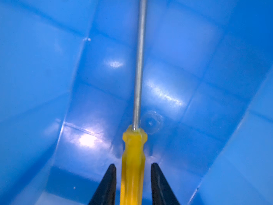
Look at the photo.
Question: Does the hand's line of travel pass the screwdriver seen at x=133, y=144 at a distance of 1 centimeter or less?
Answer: no

